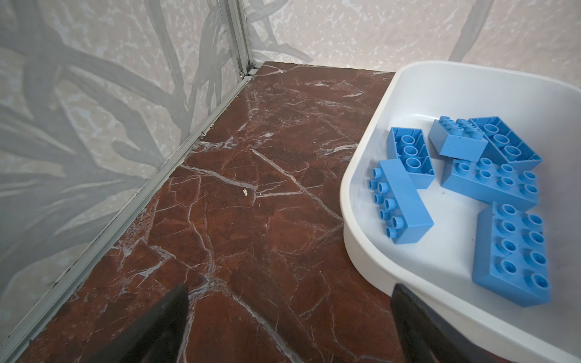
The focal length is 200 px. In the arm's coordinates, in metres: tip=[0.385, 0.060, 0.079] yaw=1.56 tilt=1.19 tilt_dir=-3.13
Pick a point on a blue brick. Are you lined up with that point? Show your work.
Blue brick: at (509, 270)
Where the gripper would land, going straight down: (295, 325)
Offset right in the picture ≈ 0.151 m
Offset up in the picture ≈ 0.024 m
Picture right, in the arm's axes = (cos(yaw), sin(yaw)) = (cos(1.56), sin(1.56)) = (0.011, 1.000)
Picture up, in the arm's axes = (-sin(yaw), cos(yaw)) = (-1.000, 0.011)
Move = offset right × picture right + offset up × picture up = 0.151 × (0.011, 1.000) + 0.024 × (-1.000, 0.011) = (-0.022, 0.151) m
Goal = tip + move = (0.385, 0.060) + (-0.022, 0.151) = (0.363, 0.211) m
Distance to move = √((-0.022)² + 0.151²) = 0.153 m
Lined up (within 0.02 m)? 0.153 ≥ 0.02, so no
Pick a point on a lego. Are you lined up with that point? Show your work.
Lego: at (406, 141)
Where the gripper would land, going straight down: (295, 325)
Offset right in the picture ≈ 0.128 m
Offset up in the picture ≈ 0.151 m
Picture right, in the arm's axes = (cos(yaw), sin(yaw)) = (cos(1.56), sin(1.56)) = (0.011, 1.000)
Picture up, in the arm's axes = (-sin(yaw), cos(yaw)) = (-1.000, 0.011)
Move = offset right × picture right + offset up × picture up = 0.128 × (0.011, 1.000) + 0.151 × (-1.000, 0.011) = (-0.150, 0.130) m
Goal = tip + move = (0.385, 0.060) + (-0.150, 0.130) = (0.235, 0.190) m
Distance to move = √((-0.150)² + 0.130²) = 0.198 m
Lined up (within 0.02 m)? 0.198 ≥ 0.02, so no
